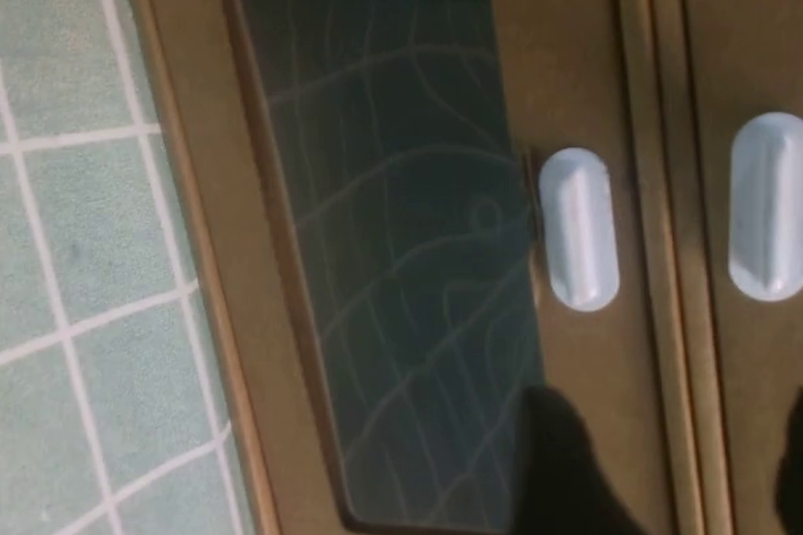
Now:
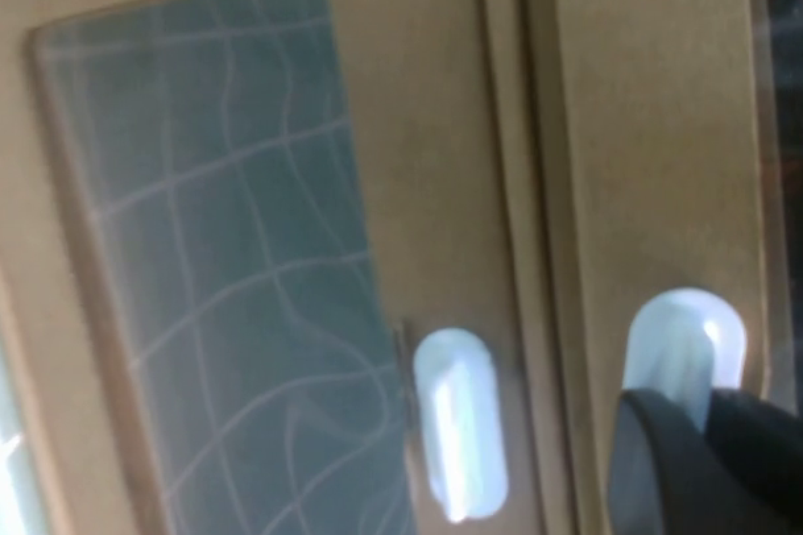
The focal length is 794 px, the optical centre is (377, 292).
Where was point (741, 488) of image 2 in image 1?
on the gripper
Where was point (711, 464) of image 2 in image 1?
on the gripper
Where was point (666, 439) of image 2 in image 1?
on the gripper
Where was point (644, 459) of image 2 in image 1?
on the gripper
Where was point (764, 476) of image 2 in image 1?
on the gripper
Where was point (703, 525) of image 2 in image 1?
on the gripper
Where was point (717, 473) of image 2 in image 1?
on the gripper
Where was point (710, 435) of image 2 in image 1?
on the gripper
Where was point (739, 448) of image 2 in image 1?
on the gripper
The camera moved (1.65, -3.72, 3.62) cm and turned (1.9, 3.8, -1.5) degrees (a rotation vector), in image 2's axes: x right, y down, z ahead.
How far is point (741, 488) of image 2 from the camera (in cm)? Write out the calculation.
Match in image 1: it moves with the camera, so can't triangulate
Estimated depth: about 7.6 cm
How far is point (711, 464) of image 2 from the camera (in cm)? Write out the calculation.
Match in image 1: it moves with the camera, so can't triangulate
Estimated depth: about 8.3 cm
